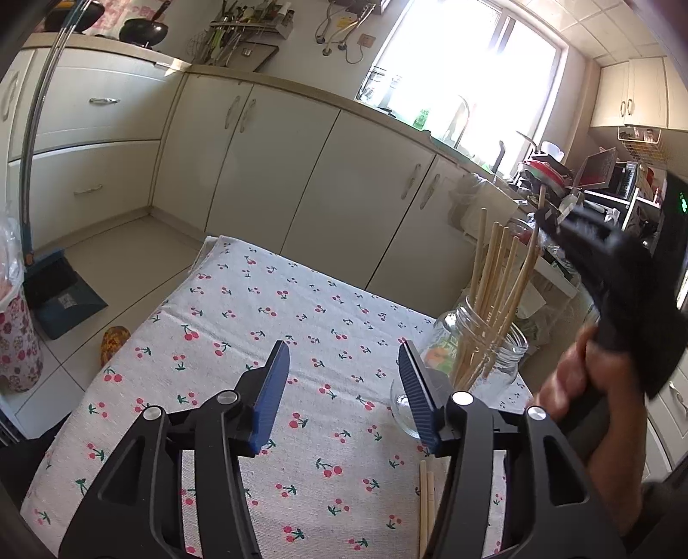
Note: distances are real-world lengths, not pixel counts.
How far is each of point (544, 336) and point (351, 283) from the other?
0.776 meters

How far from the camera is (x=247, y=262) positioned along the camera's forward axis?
317mm

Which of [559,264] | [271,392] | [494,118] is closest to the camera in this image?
[271,392]

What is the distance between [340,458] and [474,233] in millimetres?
826

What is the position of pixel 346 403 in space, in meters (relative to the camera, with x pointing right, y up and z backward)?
(0.004, -0.103, -0.205)

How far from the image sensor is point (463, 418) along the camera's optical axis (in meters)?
0.068

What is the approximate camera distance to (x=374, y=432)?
0.188 metres

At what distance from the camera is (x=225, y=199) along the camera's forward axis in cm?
98.0

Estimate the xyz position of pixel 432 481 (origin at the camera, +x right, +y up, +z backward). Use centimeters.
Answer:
(7.2, -15.9, -15.6)

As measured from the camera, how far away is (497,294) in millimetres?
184

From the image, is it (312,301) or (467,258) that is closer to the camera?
(312,301)

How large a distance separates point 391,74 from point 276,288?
153.1cm

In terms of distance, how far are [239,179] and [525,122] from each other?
1.708 m

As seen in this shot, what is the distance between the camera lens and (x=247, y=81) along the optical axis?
30.07 inches

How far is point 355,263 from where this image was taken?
3.362 ft

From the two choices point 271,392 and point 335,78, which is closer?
point 271,392

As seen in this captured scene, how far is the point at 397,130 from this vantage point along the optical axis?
2.624 feet
